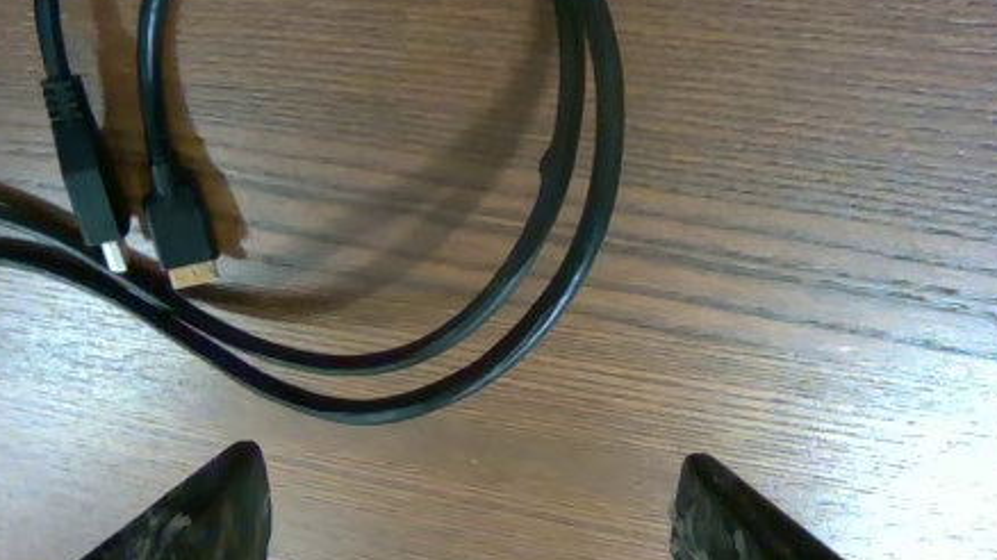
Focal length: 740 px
In the tool frame, the up-or-down offset from the tool line to the black plug @ (89, 180) is 0.2 cm up.
The left/right gap between the gripper fingers and the black plug @ (89, 180) measures 10.1 cm left.
